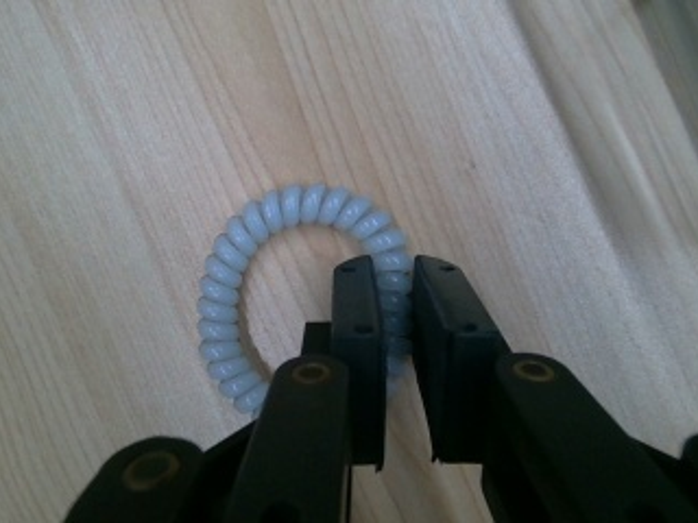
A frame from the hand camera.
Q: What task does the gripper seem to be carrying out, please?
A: Grasping a coiled ring
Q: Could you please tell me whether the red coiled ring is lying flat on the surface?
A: The coiled ring is lying on the surface, but it is pale blue-grey rather than red.
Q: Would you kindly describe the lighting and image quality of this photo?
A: Dim lighting, slightly soft and grainy
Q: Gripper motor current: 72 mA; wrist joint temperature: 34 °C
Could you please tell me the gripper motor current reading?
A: The gripper motor current reads 72 mA.
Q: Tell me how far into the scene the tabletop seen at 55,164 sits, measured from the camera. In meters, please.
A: ~0.111 meters
